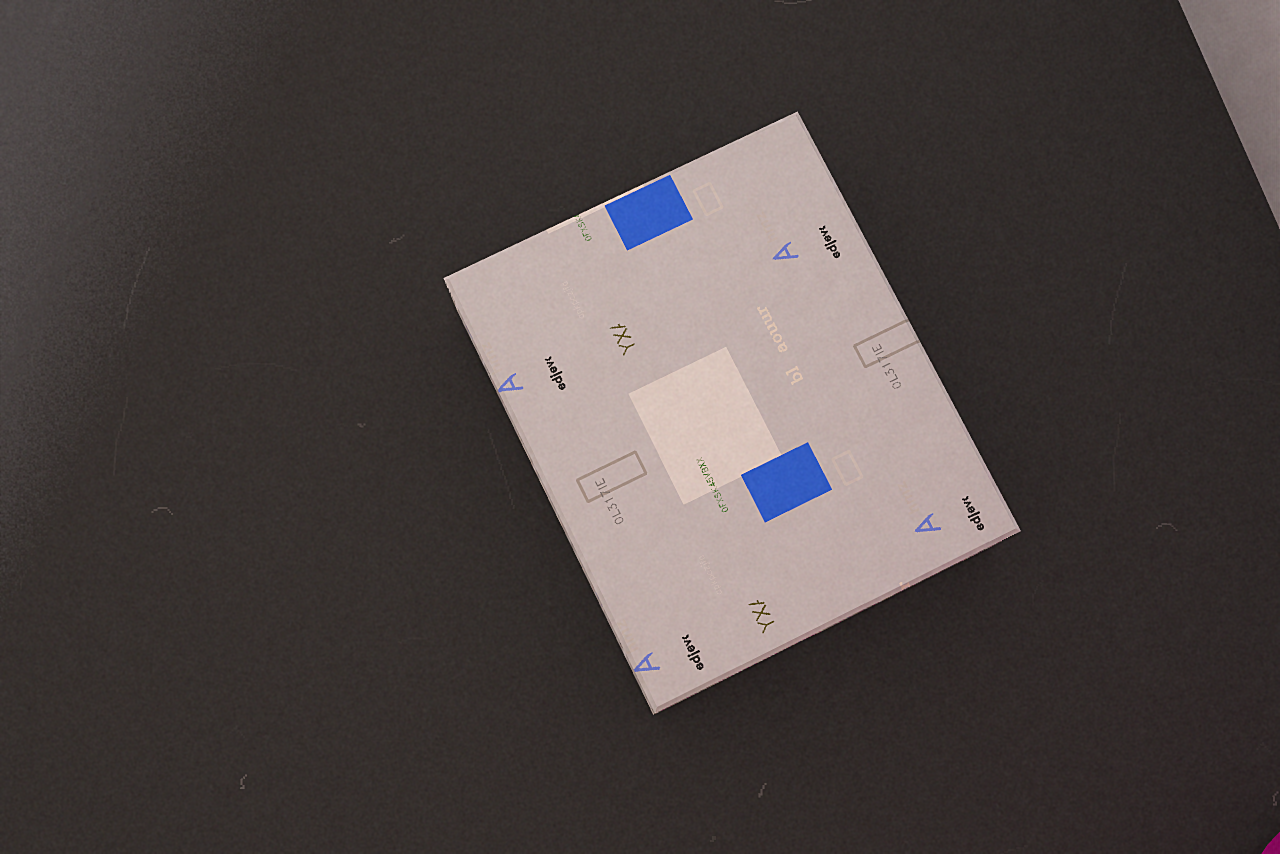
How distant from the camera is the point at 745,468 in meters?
0.302

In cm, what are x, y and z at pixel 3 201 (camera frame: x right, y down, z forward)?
(-12.6, -4.4, 33.9)

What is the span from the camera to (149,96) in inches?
13.49

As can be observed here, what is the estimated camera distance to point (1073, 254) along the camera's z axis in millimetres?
337

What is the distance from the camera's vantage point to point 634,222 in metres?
0.309

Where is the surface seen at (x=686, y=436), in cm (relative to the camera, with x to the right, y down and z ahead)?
(0.8, 0.2, 30.3)

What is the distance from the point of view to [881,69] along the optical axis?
0.344m

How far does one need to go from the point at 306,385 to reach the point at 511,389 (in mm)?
51

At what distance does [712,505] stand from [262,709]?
9.4 centimetres

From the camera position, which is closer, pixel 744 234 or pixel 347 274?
pixel 744 234

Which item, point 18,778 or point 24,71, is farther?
point 24,71

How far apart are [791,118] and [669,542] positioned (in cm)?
8.1

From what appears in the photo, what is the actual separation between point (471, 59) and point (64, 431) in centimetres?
10.8

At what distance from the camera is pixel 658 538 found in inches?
11.79

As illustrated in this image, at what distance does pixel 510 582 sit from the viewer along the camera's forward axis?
12.83 inches

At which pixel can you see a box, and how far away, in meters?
(728,411), 0.303 meters

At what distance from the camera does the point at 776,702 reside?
32.2cm

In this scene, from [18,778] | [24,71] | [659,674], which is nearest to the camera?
[659,674]
